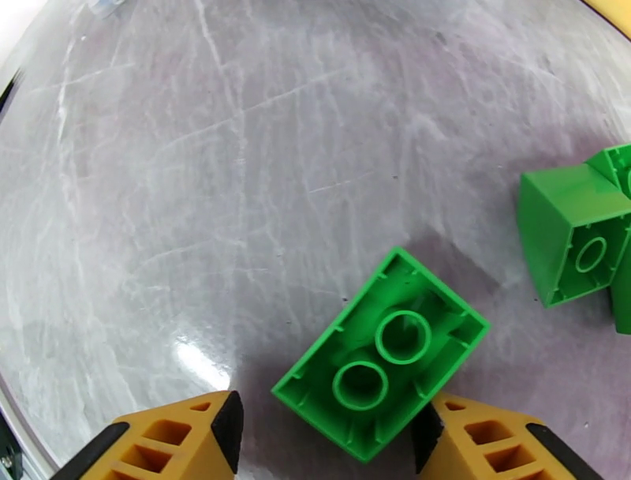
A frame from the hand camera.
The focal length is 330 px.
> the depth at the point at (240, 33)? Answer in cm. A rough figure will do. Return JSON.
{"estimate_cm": 12}
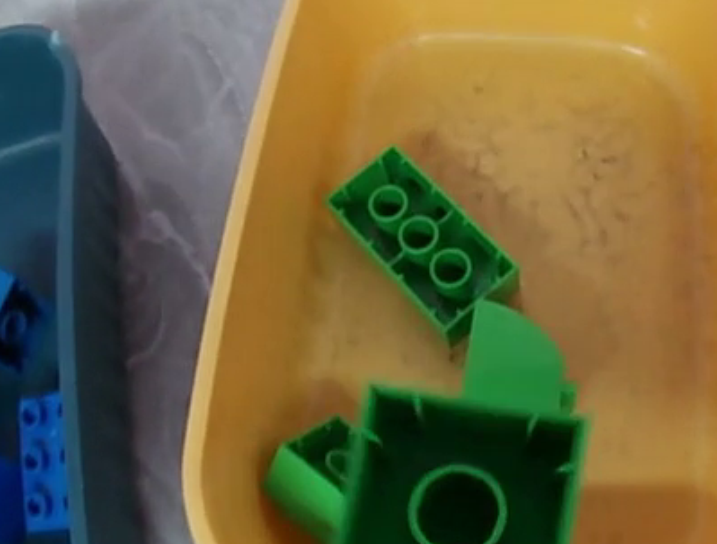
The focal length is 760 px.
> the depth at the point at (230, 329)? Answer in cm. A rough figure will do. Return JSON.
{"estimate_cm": 20}
